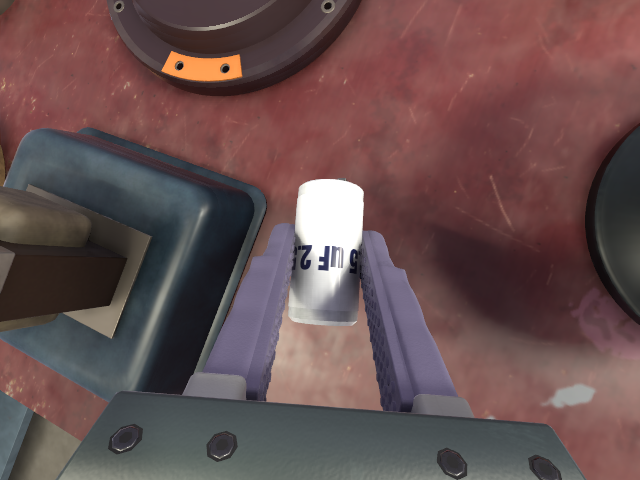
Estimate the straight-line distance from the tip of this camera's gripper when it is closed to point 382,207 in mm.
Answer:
75

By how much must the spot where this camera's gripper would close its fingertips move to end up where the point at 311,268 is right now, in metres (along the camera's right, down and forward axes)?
(-0.008, 0.012, -0.025)

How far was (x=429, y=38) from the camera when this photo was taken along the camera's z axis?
230 millimetres

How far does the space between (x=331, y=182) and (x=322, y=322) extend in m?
0.063

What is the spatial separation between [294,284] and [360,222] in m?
0.043

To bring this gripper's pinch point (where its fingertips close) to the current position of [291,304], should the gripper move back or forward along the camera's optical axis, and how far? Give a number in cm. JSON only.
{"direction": "back", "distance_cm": 2.0}

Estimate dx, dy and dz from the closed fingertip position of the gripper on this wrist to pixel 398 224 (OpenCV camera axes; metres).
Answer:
(0.050, -0.012, 0.056)

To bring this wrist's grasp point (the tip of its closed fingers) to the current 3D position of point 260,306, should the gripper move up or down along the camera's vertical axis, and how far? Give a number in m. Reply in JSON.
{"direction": "down", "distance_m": 0.020}

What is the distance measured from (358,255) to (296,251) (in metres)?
0.029

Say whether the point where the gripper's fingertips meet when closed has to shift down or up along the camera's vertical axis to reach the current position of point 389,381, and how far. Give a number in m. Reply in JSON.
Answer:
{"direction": "down", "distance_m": 0.036}

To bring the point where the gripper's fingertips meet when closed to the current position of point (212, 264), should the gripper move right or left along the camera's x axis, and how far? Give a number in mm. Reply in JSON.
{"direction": "left", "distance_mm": 76}

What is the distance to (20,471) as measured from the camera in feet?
3.814

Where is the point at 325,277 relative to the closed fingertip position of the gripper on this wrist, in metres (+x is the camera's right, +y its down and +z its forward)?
(-0.001, 0.015, -0.027)

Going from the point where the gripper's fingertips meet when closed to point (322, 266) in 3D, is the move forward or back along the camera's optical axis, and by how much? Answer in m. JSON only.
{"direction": "back", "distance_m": 0.026}

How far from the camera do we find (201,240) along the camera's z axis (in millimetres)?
202

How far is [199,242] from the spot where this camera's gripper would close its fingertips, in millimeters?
86

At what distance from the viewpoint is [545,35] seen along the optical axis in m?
0.215

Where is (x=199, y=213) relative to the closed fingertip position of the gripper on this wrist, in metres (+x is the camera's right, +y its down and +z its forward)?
(-0.077, -0.017, 0.030)

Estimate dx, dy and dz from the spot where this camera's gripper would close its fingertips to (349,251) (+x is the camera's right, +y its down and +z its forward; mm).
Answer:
(10, 4, -21)

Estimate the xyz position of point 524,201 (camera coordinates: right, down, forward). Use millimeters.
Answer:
(132, -25, 209)
